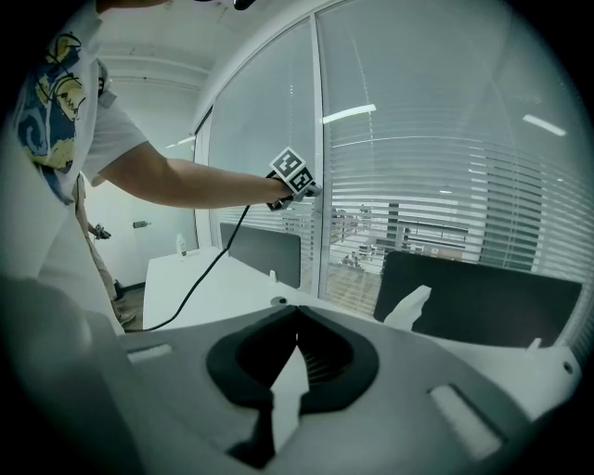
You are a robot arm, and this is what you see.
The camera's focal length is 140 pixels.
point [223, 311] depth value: 47 centimeters
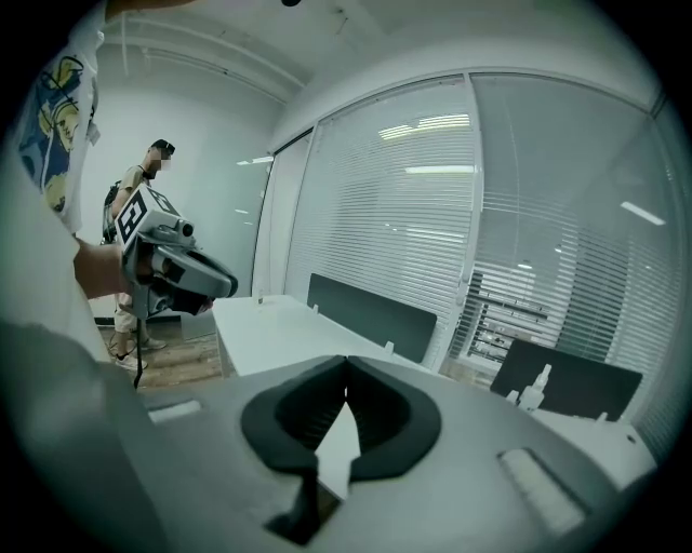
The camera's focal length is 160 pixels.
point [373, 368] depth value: 9 centimeters
